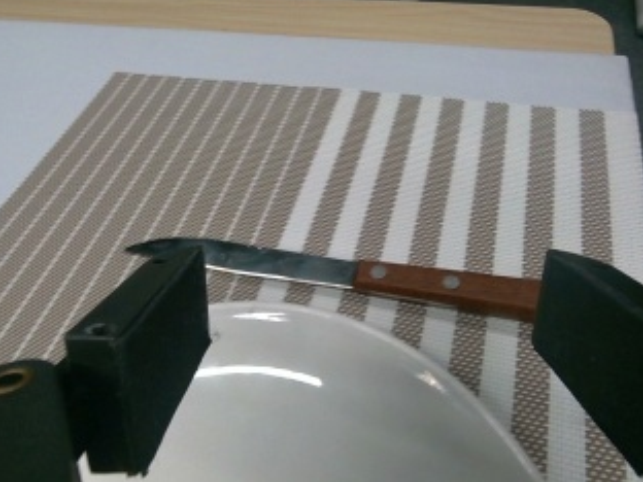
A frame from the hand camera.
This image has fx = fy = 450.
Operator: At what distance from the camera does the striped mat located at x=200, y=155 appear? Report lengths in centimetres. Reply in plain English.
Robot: The range from the camera to the striped mat located at x=200, y=155 is 23.7 cm.
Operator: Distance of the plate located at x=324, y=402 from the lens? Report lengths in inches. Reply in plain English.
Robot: From the lens, the plate located at x=324, y=402 is about 6.1 in away.
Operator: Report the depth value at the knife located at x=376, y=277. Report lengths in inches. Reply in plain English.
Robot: The knife located at x=376, y=277 has a depth from the camera of 6.8 in.
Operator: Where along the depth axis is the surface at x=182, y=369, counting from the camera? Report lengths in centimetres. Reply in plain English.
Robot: The estimated depth of the surface at x=182, y=369 from the camera is 8.3 cm.
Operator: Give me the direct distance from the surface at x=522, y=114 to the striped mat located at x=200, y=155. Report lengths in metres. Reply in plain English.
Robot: The actual distance between the surface at x=522, y=114 and the striped mat located at x=200, y=155 is close to 0.168 m.
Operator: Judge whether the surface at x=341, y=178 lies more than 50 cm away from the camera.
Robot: Nope
